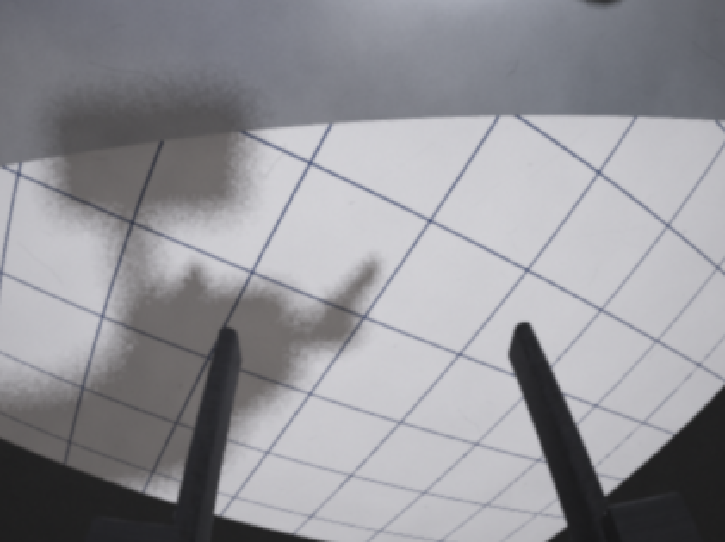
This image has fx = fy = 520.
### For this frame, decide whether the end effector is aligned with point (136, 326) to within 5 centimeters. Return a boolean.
false

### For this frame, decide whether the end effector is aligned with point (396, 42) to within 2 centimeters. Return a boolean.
false

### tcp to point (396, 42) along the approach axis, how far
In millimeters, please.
86 millimeters

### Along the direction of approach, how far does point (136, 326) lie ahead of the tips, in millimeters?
83 millimeters

